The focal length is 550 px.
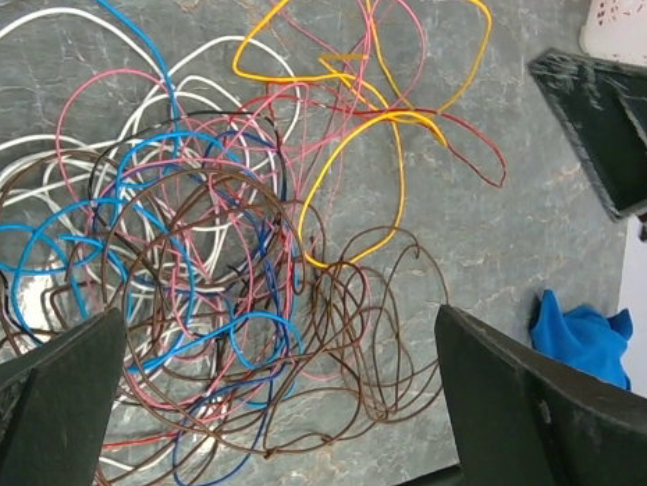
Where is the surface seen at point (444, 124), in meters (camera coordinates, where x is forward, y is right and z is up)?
(0.429, 0.092, 0.091)

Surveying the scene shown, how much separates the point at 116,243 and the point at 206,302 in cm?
5.8

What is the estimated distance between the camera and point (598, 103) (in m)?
0.241

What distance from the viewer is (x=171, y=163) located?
0.248m

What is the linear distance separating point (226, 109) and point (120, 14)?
7.0cm

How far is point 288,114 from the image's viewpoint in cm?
31.7

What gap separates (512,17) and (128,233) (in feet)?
1.305

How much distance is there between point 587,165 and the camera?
0.243 meters

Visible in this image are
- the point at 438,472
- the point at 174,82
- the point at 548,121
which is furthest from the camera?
the point at 548,121

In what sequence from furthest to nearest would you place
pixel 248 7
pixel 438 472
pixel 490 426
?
1. pixel 438 472
2. pixel 248 7
3. pixel 490 426

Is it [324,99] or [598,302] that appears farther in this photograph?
[598,302]

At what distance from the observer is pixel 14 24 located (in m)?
0.212

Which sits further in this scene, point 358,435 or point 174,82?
point 358,435

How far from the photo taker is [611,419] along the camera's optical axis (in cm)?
7.5

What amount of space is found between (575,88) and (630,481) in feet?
0.698

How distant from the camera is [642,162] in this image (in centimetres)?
23.7

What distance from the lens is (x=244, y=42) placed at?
11.00 inches

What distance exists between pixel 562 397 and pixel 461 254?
1.256ft

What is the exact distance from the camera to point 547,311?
55.5 centimetres

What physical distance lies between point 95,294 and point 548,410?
0.689ft

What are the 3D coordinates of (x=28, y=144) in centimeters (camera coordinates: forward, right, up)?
(22.0, -12.4, 4.2)

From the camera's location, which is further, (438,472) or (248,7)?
(438,472)

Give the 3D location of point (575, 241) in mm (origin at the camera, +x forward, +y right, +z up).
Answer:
(623, 278, 1)
